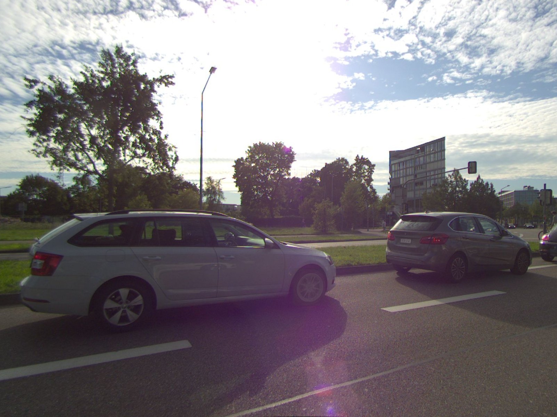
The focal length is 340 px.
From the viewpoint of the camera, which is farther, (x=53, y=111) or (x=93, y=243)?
(x=53, y=111)

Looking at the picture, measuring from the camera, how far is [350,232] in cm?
3099

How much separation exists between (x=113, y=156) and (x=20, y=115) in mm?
4925

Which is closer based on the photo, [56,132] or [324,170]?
[56,132]

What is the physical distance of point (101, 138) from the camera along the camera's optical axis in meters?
21.8

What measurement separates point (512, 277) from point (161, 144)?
707 inches

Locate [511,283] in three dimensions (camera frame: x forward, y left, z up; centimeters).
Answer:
(704, -502, -156)

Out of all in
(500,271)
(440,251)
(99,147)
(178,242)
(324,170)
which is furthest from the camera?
(324,170)

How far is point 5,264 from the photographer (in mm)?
8033

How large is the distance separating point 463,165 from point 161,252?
28.8m

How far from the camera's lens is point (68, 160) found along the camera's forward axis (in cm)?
2113

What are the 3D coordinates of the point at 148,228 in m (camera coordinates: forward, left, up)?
(5.10, 1.86, -0.28)

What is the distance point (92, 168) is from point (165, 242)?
17.7 meters

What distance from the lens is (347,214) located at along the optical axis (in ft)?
131

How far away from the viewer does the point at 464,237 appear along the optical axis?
762 cm

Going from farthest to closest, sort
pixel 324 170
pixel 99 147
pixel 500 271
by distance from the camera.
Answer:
pixel 324 170 → pixel 99 147 → pixel 500 271

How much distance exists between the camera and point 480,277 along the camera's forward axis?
774 cm

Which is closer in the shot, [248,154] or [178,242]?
[178,242]

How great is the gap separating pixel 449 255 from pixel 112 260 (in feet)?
21.3

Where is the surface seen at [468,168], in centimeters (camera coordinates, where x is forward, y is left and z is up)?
(2733, -1569, 318)

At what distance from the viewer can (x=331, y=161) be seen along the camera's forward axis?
78405 mm

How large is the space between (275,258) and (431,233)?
405 cm

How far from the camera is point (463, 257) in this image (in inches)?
301
